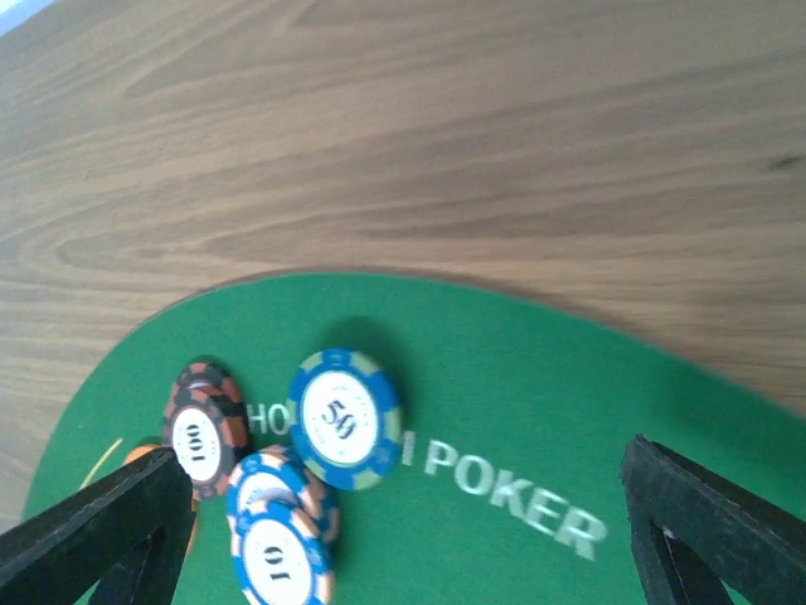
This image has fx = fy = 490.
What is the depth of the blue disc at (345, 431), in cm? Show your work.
Real span ≈ 4.0 cm
Opposite edges: (345, 349), (345, 489)
Span in the image = 489 - 349 = 140 px
Distance = focal length * real span / span in the image = 490 * 4.0 / 140 = 14.0 cm
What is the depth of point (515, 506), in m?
0.125
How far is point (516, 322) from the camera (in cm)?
12.4
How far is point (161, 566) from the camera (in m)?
0.085
